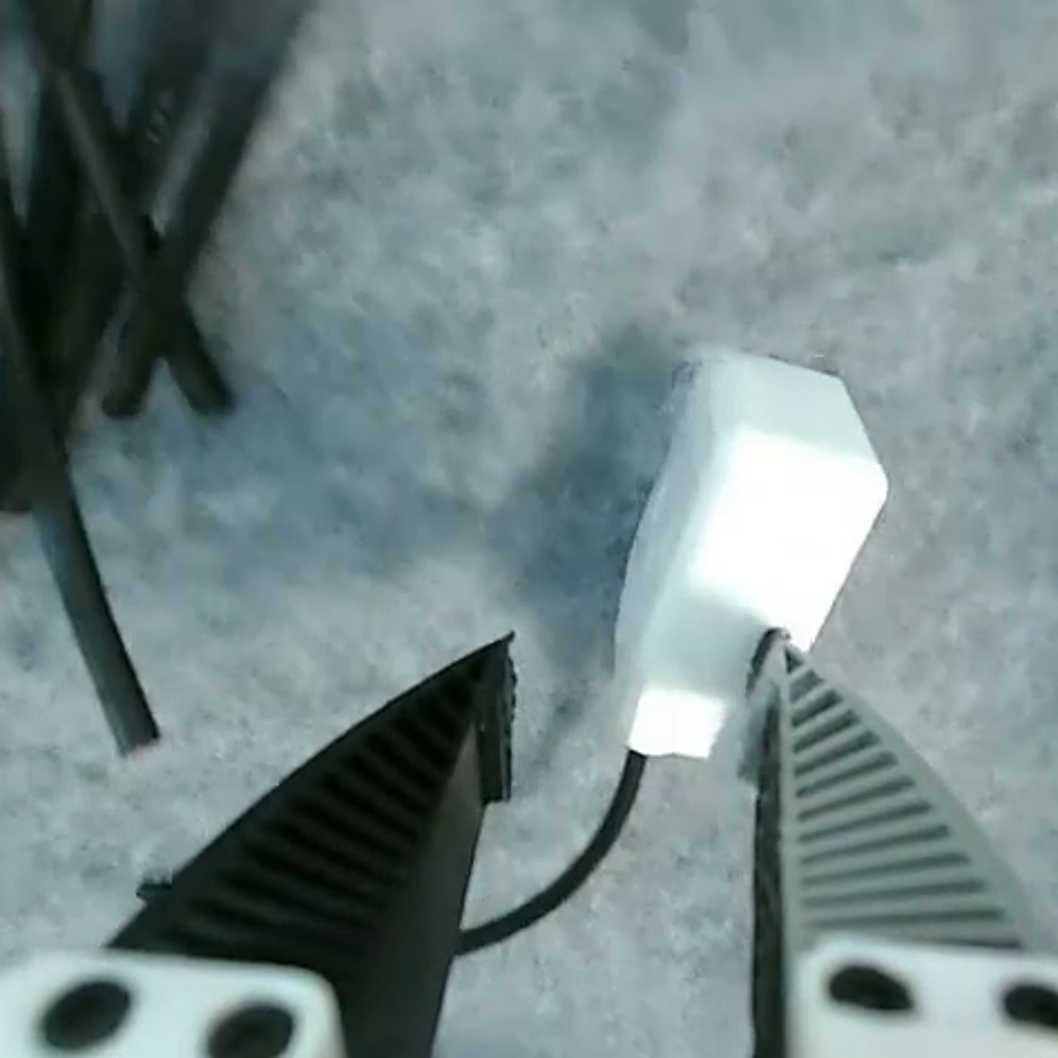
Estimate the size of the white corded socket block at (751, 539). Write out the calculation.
Real span ~ 5.9 cm
Endpoints: (678, 753), (810, 371)
Span in pixels = sqrt((810 - 678)**2 + (753 - 371)**2) = 404 px
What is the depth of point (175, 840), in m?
0.181
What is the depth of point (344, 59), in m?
0.124
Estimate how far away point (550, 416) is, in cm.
14.8
